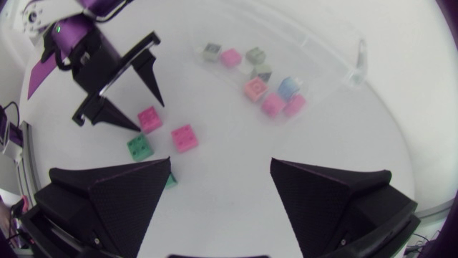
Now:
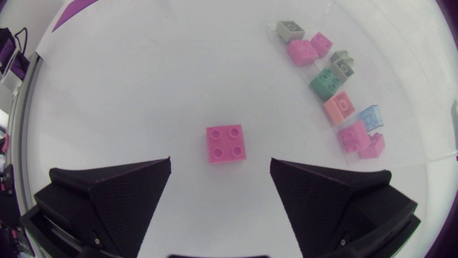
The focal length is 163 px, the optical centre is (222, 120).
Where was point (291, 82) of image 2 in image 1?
[217, 87]
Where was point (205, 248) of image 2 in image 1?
[196, 207]
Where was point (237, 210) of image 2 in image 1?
[206, 175]
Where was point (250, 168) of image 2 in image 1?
[204, 148]
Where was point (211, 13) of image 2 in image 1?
hidden
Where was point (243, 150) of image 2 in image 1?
[194, 137]
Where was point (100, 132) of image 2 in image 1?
[107, 160]
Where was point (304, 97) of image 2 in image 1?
[228, 93]
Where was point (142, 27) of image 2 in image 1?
hidden
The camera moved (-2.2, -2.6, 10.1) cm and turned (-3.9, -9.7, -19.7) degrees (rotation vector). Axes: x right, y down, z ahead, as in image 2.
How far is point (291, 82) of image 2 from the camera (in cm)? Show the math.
Same point in image 1: (217, 87)
Lens distortion: too large to triangulate
Estimated depth ≈ 18.9 cm
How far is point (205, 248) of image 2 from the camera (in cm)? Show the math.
Same point in image 1: (196, 207)
Lens distortion: too large to triangulate
Estimated depth ≈ 11.9 cm
